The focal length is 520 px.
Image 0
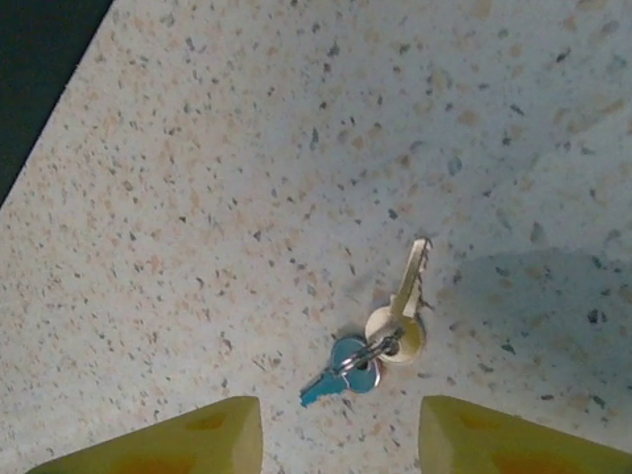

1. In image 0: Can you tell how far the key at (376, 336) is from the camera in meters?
0.122
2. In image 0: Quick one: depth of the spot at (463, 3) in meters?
0.101
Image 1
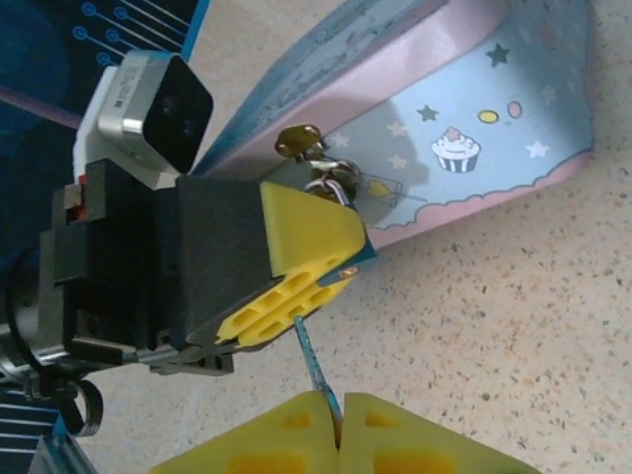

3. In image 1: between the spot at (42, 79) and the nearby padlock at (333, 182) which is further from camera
spot at (42, 79)
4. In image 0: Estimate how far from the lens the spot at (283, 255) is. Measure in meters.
0.138
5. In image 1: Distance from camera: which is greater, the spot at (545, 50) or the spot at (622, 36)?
spot at (622, 36)
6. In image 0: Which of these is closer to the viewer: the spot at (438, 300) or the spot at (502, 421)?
spot at (502, 421)
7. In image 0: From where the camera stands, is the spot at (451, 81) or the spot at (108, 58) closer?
spot at (451, 81)
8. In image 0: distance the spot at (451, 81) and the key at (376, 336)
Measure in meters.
0.060
